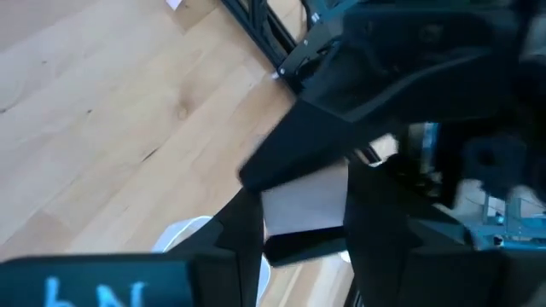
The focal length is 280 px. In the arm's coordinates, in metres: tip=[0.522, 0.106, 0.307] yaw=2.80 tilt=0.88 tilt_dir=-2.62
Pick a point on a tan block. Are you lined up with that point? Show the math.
Tan block: at (304, 205)
Where the gripper would land if it went straight down: (299, 198)
Offset right in the picture ≈ -0.008 m
Offset up in the picture ≈ -0.004 m
Picture right, in the arm's axes = (cos(yaw), sin(yaw)) = (cos(2.80), sin(2.80)) = (-0.942, 0.335)
Picture up, in the arm's axes = (-sin(yaw), cos(yaw)) = (-0.335, -0.942)
Move = offset right × picture right + offset up × picture up = -0.008 × (-0.942, 0.335) + (-0.004) × (-0.335, -0.942) = (0.009, 0.001) m
New position = tip + move = (0.522, 0.106) + (0.009, 0.001) = (0.531, 0.107) m
Distance to move = √(0.009² + 0.001²) = 0.009 m
Lined up (within 0.02 m)? 0.009 < 0.02, so yes
